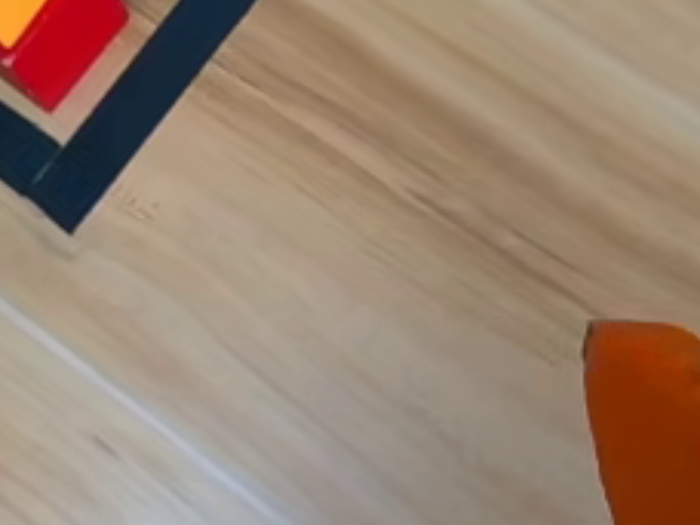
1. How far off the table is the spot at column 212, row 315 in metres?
0.000
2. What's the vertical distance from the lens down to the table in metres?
0.336
